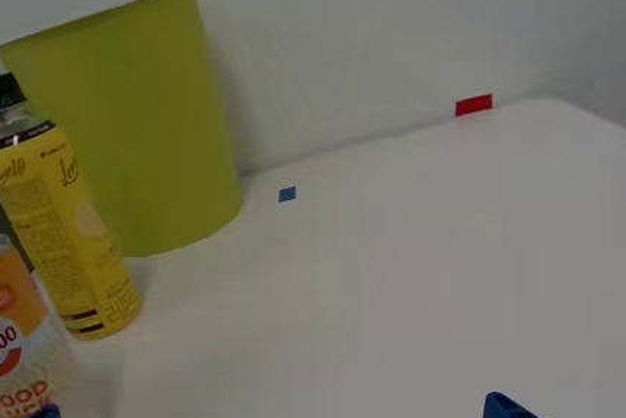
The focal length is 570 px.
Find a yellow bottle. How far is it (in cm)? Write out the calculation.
Position in the image: (35, 176)
Endpoints: (12, 223), (87, 188)
Size in pixels = sqrt((87 - 12)**2 + (223 - 188)**2) = 83 px
True size ~ 5.8 cm
Distance = focal length * true size / size in pixels = 570 * 5.8 / 83 = 39.8 cm
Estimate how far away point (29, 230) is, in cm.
41.6
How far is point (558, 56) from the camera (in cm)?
67.4
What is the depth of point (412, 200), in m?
0.529
